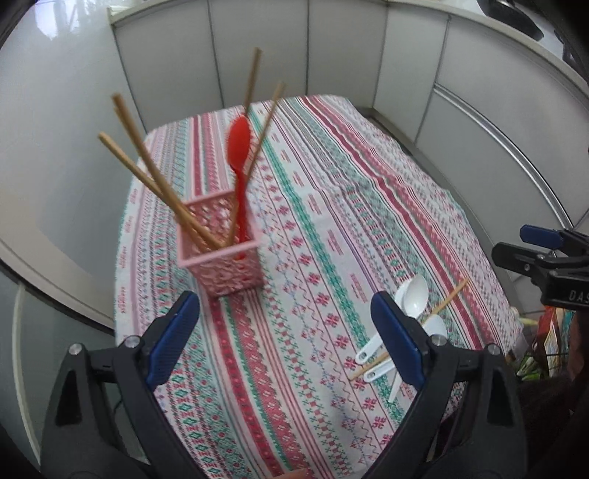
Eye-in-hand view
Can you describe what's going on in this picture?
A black gripper with blue pads is over a table covered with a striped, patterned cloth. A pink basket stands on it, holding wooden sticks and a red spoon-like utensil. Some white utensils and another wooden stick lie on the cloth to the right, and plain grey panels surround the table.
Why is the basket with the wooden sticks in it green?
It isn't green; it's pink.
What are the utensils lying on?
A striped, patterned tablecloth
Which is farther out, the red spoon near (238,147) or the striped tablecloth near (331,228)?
the striped tablecloth
